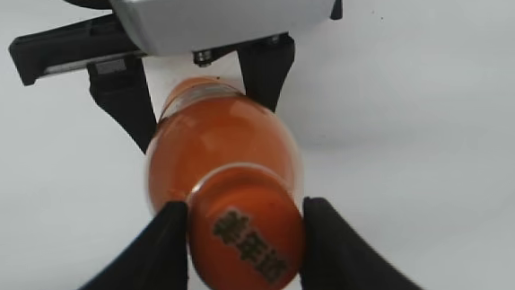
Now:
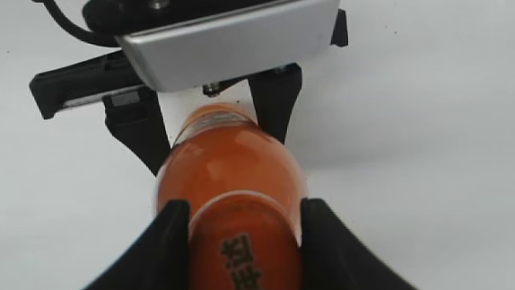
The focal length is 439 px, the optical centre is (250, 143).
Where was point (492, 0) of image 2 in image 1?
out of view
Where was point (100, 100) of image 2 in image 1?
[84, 67]
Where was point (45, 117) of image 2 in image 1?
[25, 83]
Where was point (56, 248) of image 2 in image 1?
[32, 218]
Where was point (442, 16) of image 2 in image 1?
[435, 1]
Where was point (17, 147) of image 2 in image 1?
out of view
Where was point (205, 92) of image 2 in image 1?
[195, 62]
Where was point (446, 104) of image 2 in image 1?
[433, 90]
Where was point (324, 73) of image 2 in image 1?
[315, 52]
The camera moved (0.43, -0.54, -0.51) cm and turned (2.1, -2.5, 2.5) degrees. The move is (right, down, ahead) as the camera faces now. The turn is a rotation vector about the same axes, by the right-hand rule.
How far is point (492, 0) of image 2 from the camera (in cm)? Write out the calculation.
In image 1: out of view, so can't triangulate
Depth ~ 35.8 cm
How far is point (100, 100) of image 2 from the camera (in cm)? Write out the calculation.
In image 1: (84, 67)
Lens distortion: small
With the camera's turn undone = (84, 67) rotated by (-2.1, 2.5, -2.5) degrees = (104, 91)
Shift in y = 91 - 100 = -9 px, too small to triangulate
Depth ~ 22.9 cm
